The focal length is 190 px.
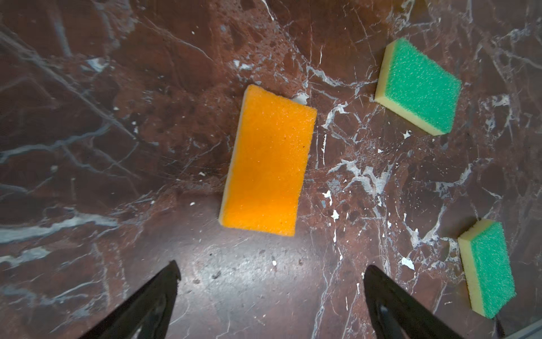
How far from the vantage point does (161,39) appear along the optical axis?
0.522 ft

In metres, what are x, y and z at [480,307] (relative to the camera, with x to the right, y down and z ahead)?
(0.313, 0.192, 0.280)

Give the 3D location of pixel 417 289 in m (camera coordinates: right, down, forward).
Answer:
(0.200, 0.154, 0.257)

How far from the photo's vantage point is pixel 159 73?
15.9 cm

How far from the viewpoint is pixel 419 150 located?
0.257 meters

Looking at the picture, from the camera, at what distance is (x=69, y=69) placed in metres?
0.140

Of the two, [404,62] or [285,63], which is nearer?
[285,63]

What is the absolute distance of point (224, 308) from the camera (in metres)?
0.178

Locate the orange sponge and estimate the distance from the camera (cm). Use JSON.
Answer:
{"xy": [268, 161], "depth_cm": 17.3}

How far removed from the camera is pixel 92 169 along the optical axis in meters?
0.145

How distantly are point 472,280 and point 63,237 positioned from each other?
1.598ft

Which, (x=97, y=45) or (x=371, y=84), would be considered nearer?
(x=97, y=45)

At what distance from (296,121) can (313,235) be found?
11.6 centimetres

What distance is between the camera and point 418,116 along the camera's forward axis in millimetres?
232

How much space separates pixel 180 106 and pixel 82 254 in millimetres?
131

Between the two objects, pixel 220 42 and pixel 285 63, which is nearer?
pixel 220 42

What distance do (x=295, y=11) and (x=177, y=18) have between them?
116 mm

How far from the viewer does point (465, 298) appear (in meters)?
0.290
